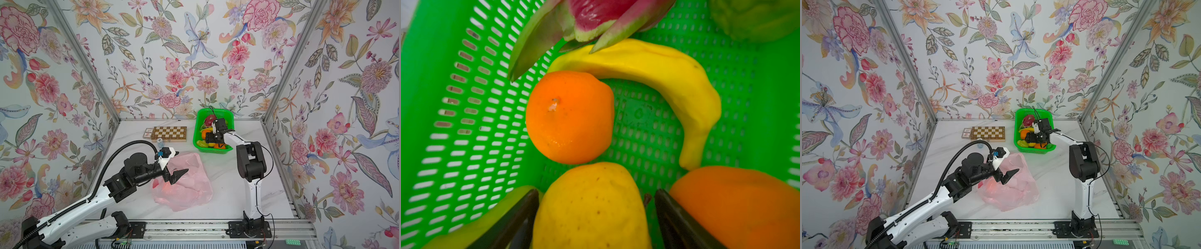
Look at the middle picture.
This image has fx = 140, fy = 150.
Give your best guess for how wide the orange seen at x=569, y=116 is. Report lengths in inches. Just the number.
2.6
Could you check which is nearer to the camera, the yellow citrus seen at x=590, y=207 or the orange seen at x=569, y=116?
yellow citrus
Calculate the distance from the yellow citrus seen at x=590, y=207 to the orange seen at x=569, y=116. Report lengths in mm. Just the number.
51
